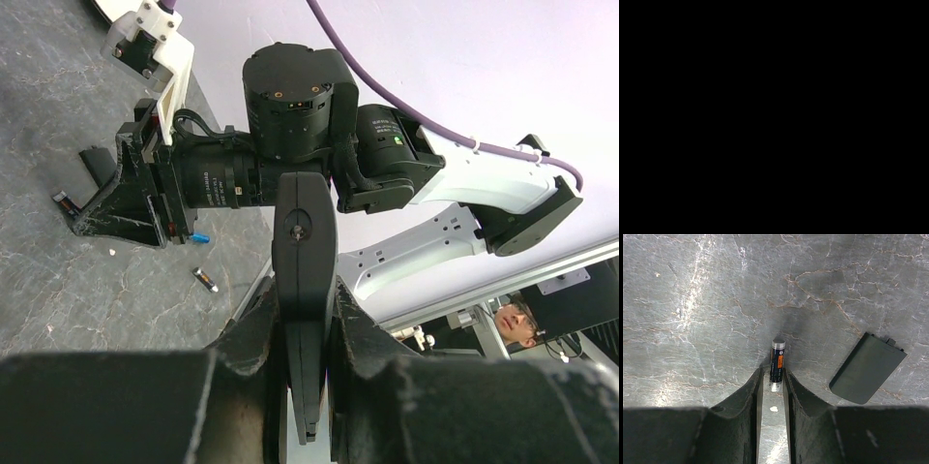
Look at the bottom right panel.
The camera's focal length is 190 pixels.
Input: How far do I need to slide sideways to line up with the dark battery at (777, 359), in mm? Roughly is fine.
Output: right by 4 mm
